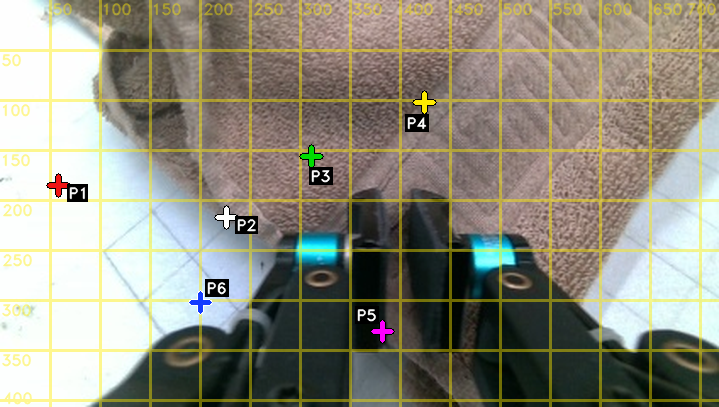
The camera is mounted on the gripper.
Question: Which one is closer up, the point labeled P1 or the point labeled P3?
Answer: The point labeled P3

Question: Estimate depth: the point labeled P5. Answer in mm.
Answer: Approx. 80 millimetres

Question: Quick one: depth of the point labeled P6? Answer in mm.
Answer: Approx. 113 millimetres

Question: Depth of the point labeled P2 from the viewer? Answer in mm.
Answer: Approx. 108 millimetres

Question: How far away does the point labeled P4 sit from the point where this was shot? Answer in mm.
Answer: Approx. 125 millimetres

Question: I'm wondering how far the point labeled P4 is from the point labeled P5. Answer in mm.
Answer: Approx. 79 millimetres

